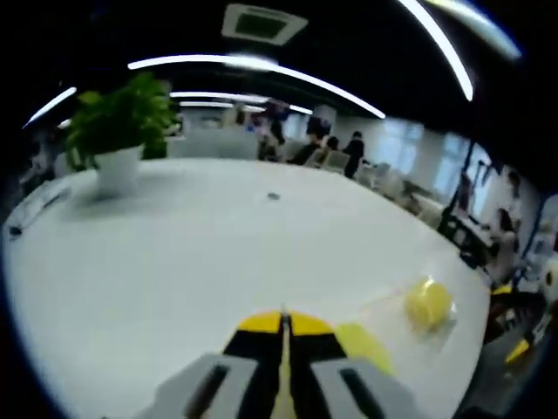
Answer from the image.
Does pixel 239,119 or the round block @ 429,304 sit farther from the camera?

Pixel 239,119

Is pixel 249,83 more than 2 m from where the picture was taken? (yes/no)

Yes

